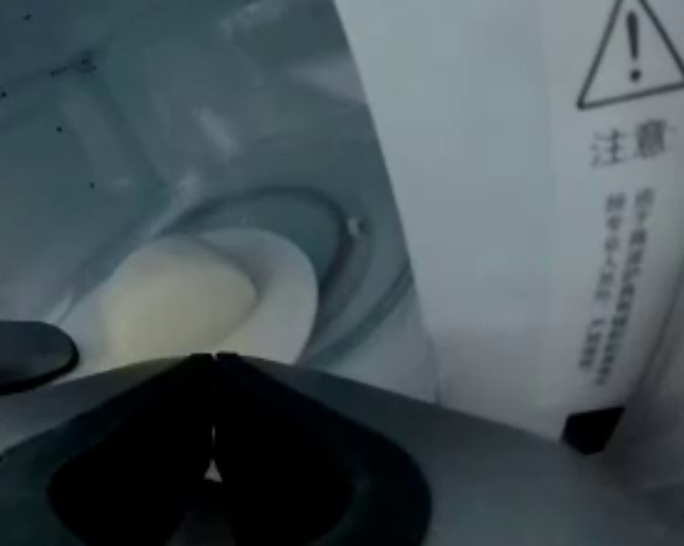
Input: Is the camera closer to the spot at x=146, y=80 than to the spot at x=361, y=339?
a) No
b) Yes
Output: a
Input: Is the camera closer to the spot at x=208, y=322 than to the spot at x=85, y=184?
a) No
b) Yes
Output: b
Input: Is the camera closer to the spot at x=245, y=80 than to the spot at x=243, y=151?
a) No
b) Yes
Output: b
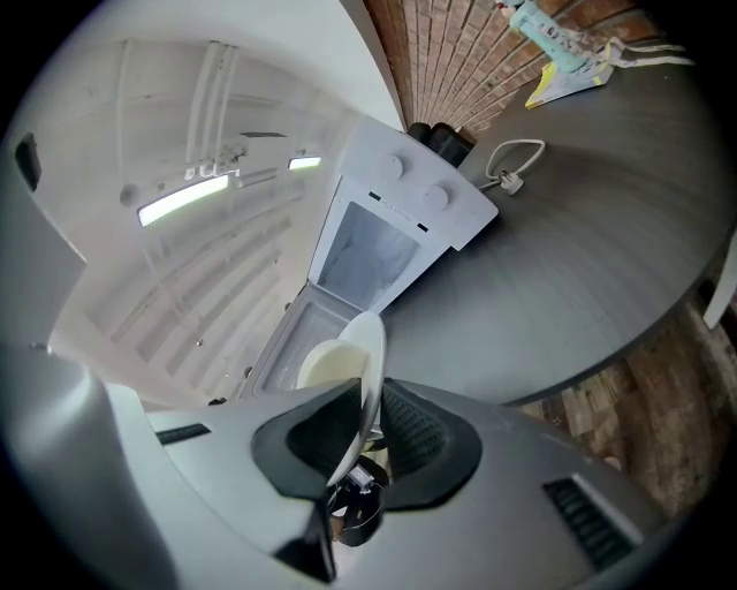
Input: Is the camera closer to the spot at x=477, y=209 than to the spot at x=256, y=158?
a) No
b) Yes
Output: b
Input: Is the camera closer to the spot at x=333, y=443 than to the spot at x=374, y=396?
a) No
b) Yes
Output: b
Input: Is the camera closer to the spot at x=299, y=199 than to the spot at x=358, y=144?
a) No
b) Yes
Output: a
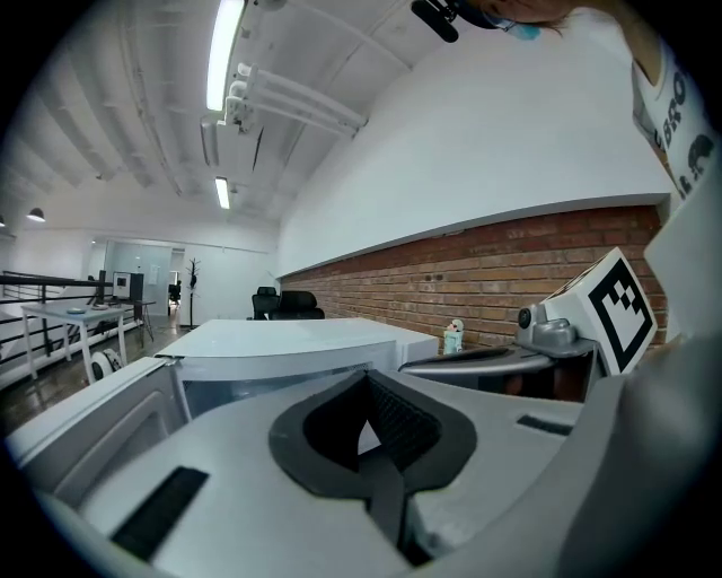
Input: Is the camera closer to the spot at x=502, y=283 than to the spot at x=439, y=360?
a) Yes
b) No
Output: b
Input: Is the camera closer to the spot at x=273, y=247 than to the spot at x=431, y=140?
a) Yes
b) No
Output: b
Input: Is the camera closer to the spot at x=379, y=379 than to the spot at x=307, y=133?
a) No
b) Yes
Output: b
